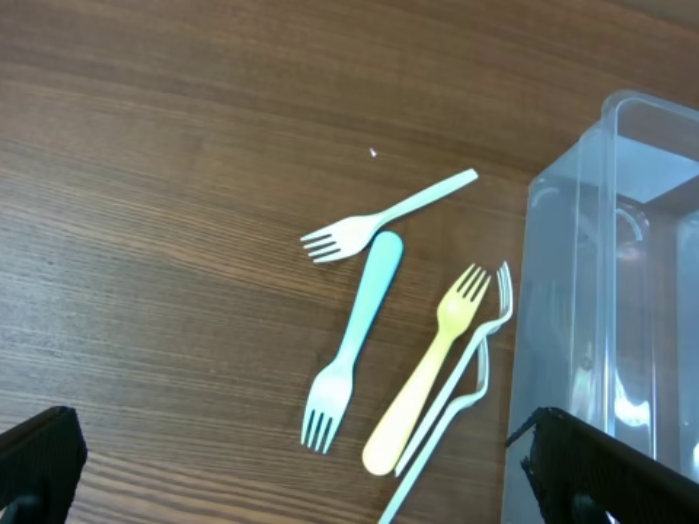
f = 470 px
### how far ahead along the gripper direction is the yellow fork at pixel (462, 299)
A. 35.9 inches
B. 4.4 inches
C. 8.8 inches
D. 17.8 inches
C.

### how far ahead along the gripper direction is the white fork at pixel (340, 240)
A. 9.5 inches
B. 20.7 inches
A.

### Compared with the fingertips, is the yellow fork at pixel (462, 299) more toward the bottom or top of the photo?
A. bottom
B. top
B.

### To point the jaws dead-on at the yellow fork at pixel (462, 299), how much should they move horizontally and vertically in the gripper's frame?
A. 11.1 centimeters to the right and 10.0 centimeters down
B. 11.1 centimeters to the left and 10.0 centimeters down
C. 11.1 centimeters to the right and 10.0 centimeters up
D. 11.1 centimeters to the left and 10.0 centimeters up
A.

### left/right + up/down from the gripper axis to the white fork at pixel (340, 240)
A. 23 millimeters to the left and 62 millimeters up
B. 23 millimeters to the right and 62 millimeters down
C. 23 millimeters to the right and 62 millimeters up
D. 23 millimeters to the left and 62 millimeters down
B.

